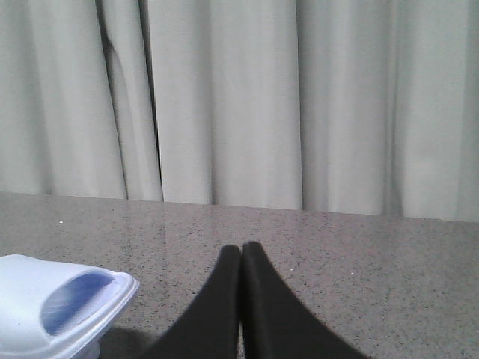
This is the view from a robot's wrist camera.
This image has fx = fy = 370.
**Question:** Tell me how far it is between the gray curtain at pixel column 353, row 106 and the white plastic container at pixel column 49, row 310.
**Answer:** Approximately 19.8 inches

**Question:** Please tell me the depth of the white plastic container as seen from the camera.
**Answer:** Approximately 9.9 inches

